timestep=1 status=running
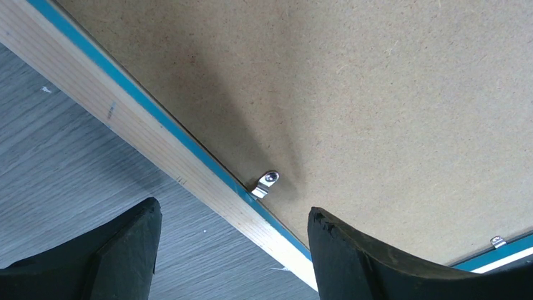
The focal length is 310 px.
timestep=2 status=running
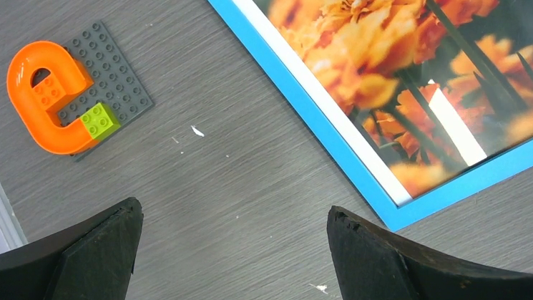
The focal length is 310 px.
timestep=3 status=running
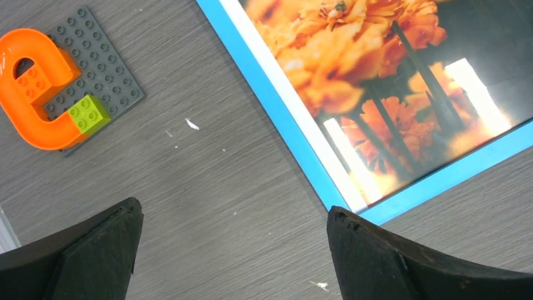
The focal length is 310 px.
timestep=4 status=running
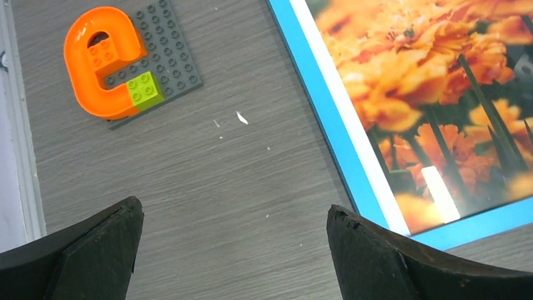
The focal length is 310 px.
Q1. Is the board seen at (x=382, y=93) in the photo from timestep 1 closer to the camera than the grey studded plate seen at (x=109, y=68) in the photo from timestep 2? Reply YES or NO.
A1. YES.

